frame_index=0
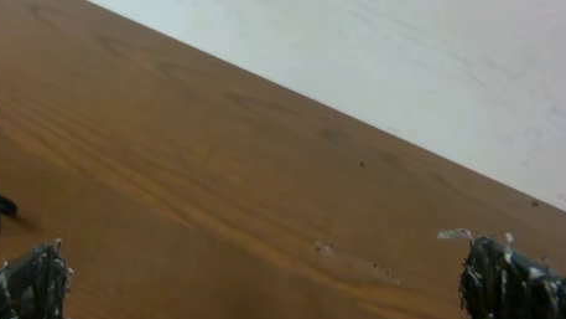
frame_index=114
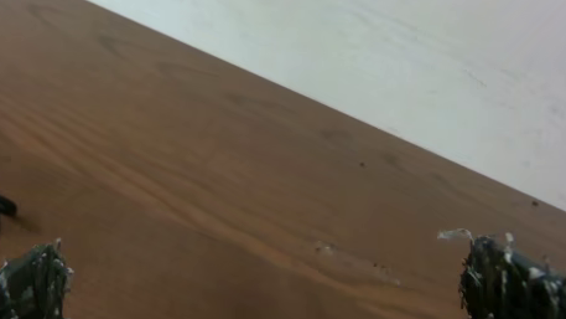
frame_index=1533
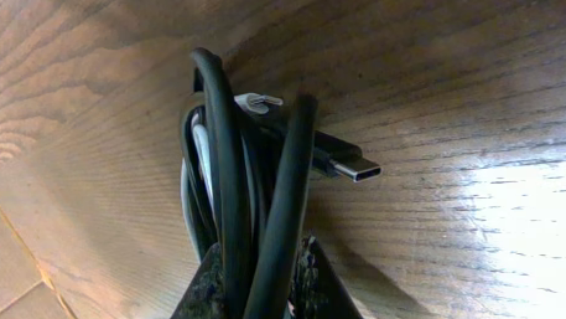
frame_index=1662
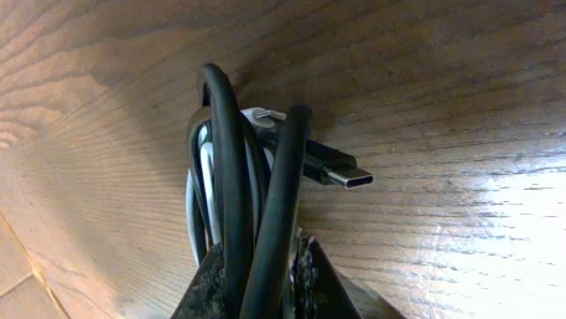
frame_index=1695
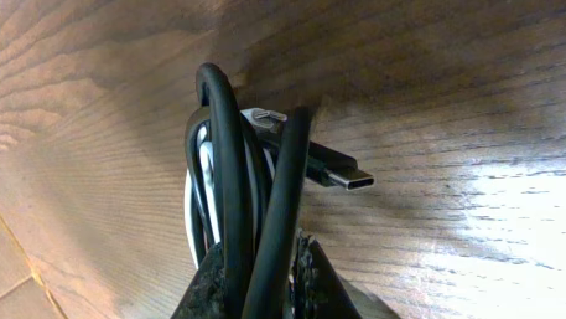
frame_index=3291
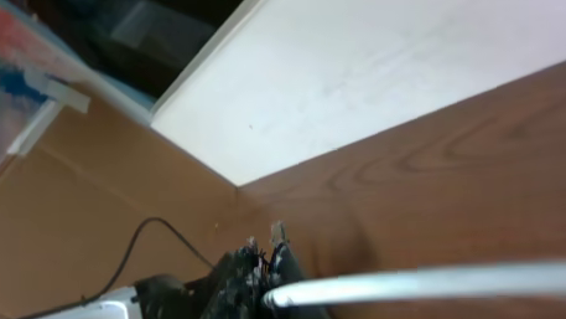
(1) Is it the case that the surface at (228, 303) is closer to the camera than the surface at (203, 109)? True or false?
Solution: True.
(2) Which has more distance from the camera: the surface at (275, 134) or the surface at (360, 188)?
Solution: The surface at (275, 134).
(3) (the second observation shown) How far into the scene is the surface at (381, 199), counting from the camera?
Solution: 0.468m.
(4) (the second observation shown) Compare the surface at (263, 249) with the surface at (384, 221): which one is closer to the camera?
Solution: The surface at (263, 249).
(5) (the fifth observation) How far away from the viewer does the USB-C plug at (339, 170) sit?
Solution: 0.108m.
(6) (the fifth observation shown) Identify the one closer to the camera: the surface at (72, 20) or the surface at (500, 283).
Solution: The surface at (500, 283).
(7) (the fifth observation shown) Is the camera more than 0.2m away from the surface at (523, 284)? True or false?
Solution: False.
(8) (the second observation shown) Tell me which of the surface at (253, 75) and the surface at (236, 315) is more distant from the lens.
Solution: The surface at (253, 75).
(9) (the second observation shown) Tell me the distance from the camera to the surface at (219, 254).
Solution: 0.312m.
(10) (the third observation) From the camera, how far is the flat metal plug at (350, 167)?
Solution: 0.110m.
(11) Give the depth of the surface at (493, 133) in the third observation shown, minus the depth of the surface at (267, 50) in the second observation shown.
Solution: -0.484m.
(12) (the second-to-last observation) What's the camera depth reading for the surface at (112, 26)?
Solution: 0.165m.
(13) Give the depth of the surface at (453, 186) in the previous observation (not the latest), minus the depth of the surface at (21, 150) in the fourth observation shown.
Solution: -0.291m.
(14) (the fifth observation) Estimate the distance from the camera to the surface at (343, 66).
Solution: 0.105m.
